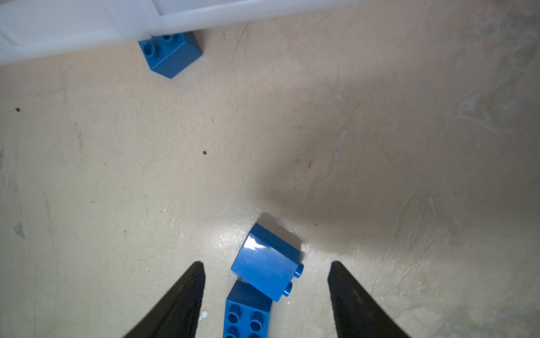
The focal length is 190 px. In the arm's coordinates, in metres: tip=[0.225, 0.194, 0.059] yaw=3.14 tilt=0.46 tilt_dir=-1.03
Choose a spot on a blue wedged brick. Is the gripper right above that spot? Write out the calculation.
Blue wedged brick: pixel (248, 305)
Where the gripper would land: (279, 239)
Error right in the picture ≈ -0.020 m
Error up in the picture ≈ -0.043 m
Picture right, in the arm's axes = (cos(yaw), sin(yaw)) = (cos(3.14), sin(3.14)) = (-1.000, 0.002)
Picture up, in the arm's axes = (-sin(yaw), cos(yaw)) = (-0.002, -1.000)
Move = error right * picture right + error up * picture up = -0.020 * (-1.000, 0.002) + (-0.043) * (-0.002, -1.000) = (0.020, 0.043) m
Goal = tip + move = (0.225, 0.194) + (0.020, 0.043) = (0.245, 0.237) m
Length of the move = sqrt(0.020^2 + 0.043^2) = 0.047 m
Lined up (within 0.02 m)? 0.047 >= 0.02, so no
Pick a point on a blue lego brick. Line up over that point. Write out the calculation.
Blue lego brick: pixel (267, 264)
Where the gripper would land: (279, 239)
Error right in the picture ≈ -0.007 m
Error up in the picture ≈ -0.014 m
Picture right, in the arm's axes = (cos(yaw), sin(yaw)) = (cos(3.14), sin(3.14)) = (-1.000, 0.002)
Picture up, in the arm's axes = (-sin(yaw), cos(yaw)) = (-0.002, -1.000)
Move = error right * picture right + error up * picture up = -0.007 * (-1.000, 0.002) + (-0.014) * (-0.002, -1.000) = (0.007, 0.014) m
Goal = tip + move = (0.225, 0.194) + (0.007, 0.014) = (0.232, 0.208) m
Length of the move = sqrt(0.007^2 + 0.014^2) = 0.016 m
Lined up before the move (within 0.02 m)? 0.016 < 0.02, so yes
